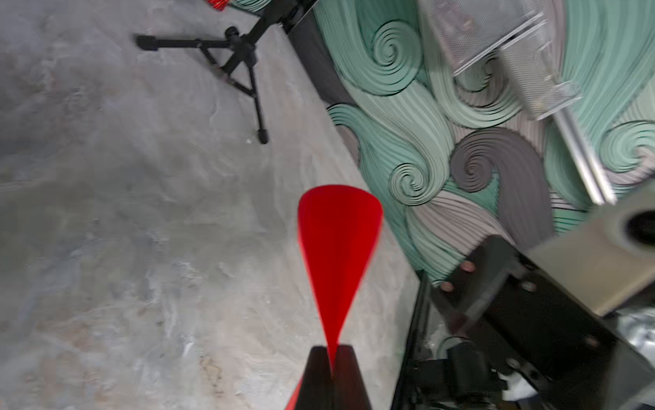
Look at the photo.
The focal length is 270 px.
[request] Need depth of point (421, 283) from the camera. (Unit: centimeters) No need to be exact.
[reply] Approximately 72 cm
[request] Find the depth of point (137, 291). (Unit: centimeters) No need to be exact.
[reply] Approximately 24 cm
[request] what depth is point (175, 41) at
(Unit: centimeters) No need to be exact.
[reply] Approximately 36 cm
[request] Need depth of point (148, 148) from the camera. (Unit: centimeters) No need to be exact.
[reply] Approximately 29 cm
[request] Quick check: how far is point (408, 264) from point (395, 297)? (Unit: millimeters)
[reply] Approximately 143 mm
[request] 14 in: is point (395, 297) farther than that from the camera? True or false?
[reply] True
